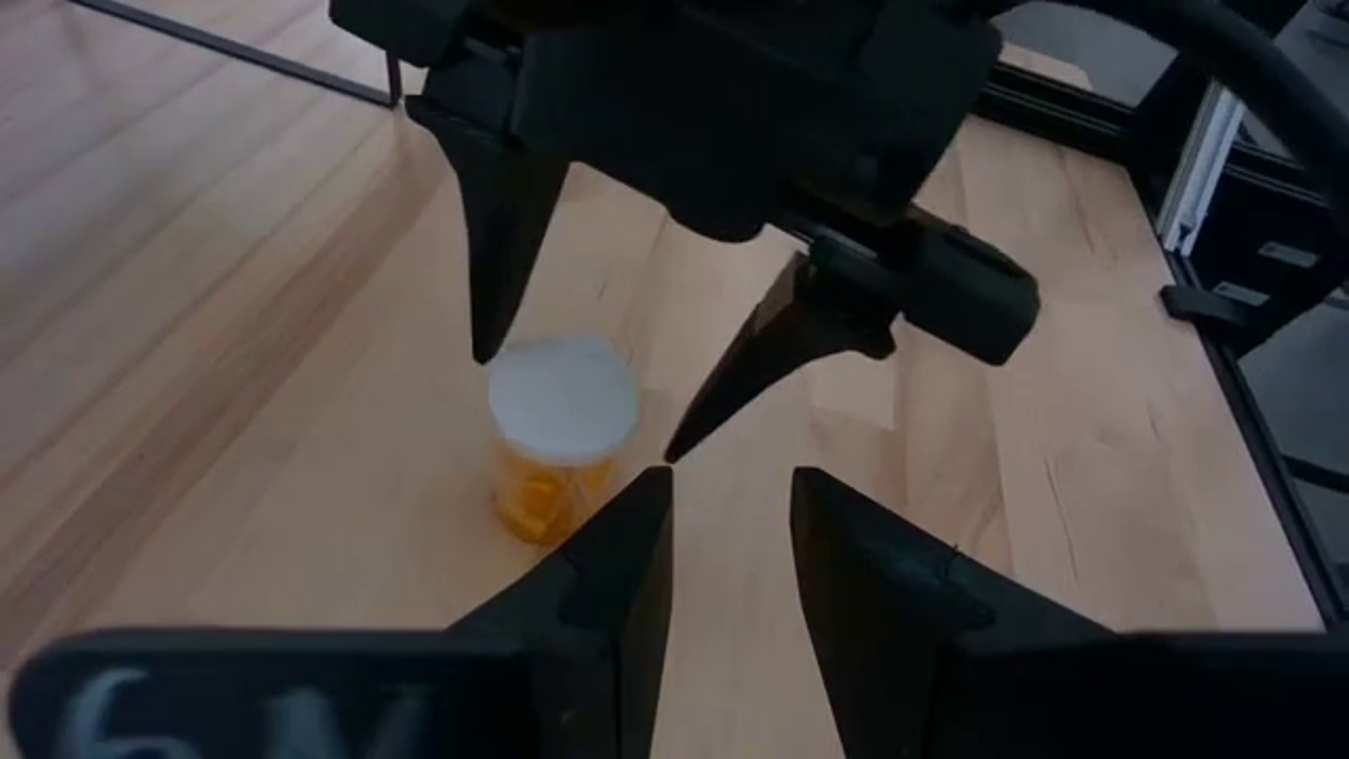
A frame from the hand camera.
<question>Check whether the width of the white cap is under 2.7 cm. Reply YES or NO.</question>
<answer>NO.</answer>
